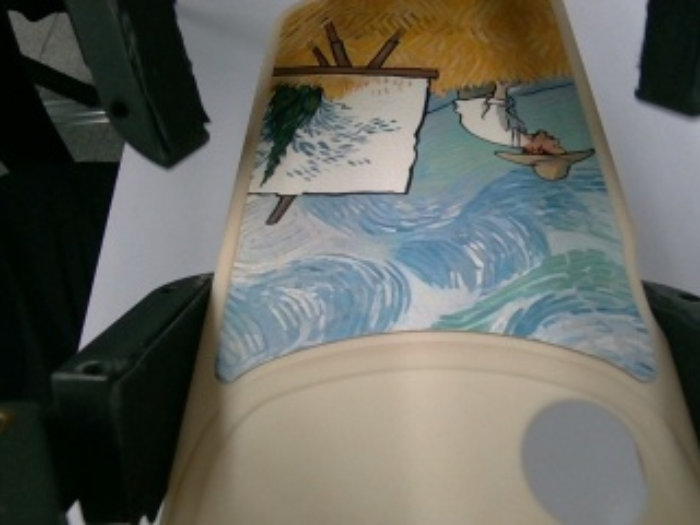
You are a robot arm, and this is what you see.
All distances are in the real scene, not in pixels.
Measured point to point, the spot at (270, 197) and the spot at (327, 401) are 40 millimetres apart.
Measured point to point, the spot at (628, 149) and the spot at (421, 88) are 194 millimetres apart.
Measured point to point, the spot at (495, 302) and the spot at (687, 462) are 32 millimetres apart.
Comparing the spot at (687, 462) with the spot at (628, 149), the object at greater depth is the spot at (628, 149).
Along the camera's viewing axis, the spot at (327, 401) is 66 millimetres out.
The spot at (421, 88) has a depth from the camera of 98 millimetres.
